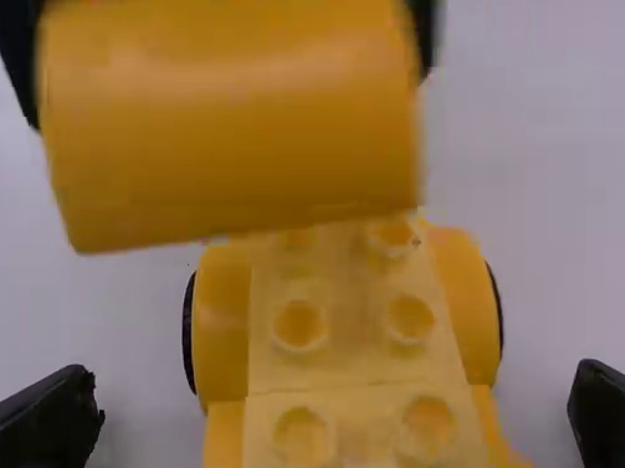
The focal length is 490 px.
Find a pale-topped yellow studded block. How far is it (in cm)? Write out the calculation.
Position in the image: (384, 442)
Edges: (244, 440), (481, 440)
Size in the image = 481 - 244 = 237 px
True size ≈ 2.9 cm
Distance from the camera = focal length · true size / size in the image = 490 · 2.9 / 237 = 6.0 cm
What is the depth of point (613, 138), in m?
0.17
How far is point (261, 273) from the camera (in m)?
0.08
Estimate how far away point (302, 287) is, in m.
0.07
